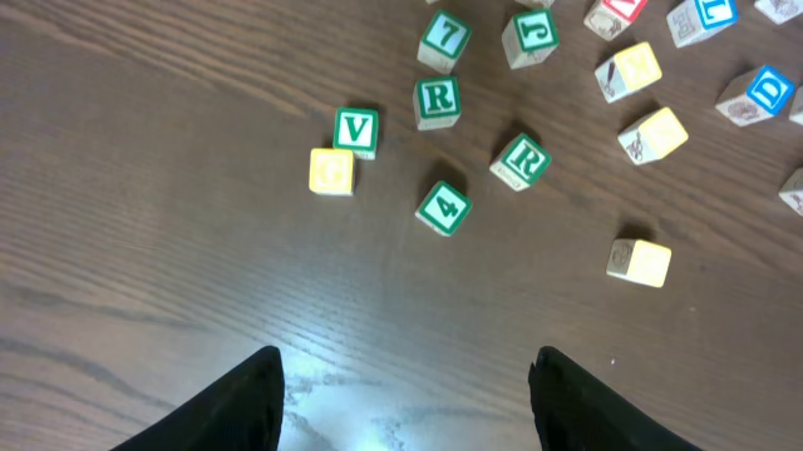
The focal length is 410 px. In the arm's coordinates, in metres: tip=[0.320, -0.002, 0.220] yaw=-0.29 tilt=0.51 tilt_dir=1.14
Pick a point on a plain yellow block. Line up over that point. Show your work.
Plain yellow block: pixel (330, 162)
Going straight down, the gripper lands at: (379, 281)
Offset right in the image ≈ -0.038 m
Offset up in the image ≈ 0.088 m
Image right, in the arm's axes = (cos(yaw), sin(yaw)) = (cos(-0.29), sin(-0.29)) = (0.958, -0.286)
Image up, in the arm's axes = (-sin(yaw), cos(yaw)) = (0.286, 0.958)
Move = offset right × image right + offset up × image up = -0.038 × (0.958, -0.286) + 0.088 × (0.286, 0.958) = (-0.011, 0.095) m
New position = tip + move = (0.320, -0.002) + (-0.011, 0.095) = (0.309, 0.093) m
Length of the move = √((-0.011)² + 0.095²) = 0.096 m
Already lined up (within 0.02 m)? 0.096 ≥ 0.02, so no
